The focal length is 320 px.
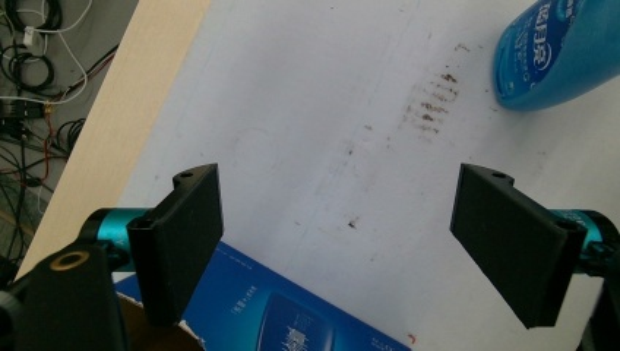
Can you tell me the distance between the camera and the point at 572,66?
8.69 inches

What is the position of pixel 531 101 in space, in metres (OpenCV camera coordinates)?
(0.193, -0.065, 0.274)

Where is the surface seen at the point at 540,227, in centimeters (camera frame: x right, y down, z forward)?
(5.1, 1.1, 6.9)

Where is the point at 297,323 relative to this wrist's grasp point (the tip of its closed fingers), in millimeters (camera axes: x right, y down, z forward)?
(-20, 116, 150)

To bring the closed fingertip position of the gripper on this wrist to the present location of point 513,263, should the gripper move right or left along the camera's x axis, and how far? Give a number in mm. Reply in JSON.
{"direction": "right", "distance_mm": 41}

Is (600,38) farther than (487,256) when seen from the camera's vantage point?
Yes

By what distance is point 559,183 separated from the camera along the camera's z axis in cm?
31.7

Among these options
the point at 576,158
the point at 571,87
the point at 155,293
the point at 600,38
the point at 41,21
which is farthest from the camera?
the point at 41,21

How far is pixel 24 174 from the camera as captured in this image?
1133 mm

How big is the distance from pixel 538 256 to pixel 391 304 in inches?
11.47

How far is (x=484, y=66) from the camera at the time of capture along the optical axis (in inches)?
12.61

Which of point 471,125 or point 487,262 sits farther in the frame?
point 471,125

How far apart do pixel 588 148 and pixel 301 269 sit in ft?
1.03

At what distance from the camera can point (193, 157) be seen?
35.0 cm

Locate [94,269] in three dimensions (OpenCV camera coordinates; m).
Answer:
(-0.041, 0.018, 0.060)

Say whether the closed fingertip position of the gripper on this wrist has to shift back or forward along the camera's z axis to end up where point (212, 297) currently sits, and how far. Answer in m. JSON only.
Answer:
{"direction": "forward", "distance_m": 0.130}

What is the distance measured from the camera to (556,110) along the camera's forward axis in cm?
31.5

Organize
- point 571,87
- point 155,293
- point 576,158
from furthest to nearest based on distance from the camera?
1. point 576,158
2. point 571,87
3. point 155,293

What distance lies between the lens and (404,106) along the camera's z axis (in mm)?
328

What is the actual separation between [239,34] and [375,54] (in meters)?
0.15

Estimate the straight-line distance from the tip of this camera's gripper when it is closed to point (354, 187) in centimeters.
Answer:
22.4

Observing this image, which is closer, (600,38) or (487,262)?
(487,262)

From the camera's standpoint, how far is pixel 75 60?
1.10 metres

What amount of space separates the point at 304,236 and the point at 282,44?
8.12 inches

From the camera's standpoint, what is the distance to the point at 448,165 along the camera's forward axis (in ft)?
1.07

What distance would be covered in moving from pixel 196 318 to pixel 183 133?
0.21 metres

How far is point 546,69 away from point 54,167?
1404mm
